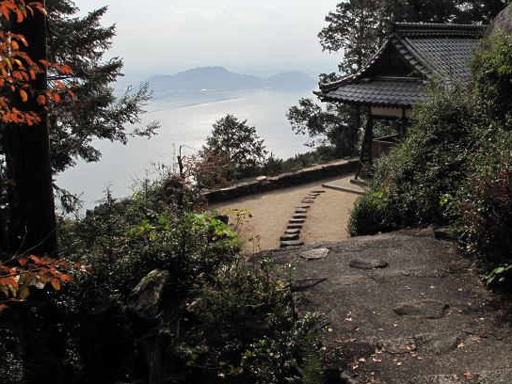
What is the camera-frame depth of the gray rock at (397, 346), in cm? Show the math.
Opposite edges: (378, 347), (415, 344)
True size across the view ≈ 30.3 cm
Apparent size = √((415 − 378)² + (347 − 344)²) = 37 px
Focal length ≈ 450 px
Distance = focal length × true size ÷ apparent size = 450 × 30.3 ÷ 37 = 368.5 cm
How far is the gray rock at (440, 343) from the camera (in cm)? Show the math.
Opposite edges: (415, 343), (460, 343)
True size across the view ≈ 36.4 cm
Apparent size = 460 − 415 = 45 px
Distance = focal length × true size ÷ apparent size = 450 × 36.4 ÷ 45 = 364.0 cm
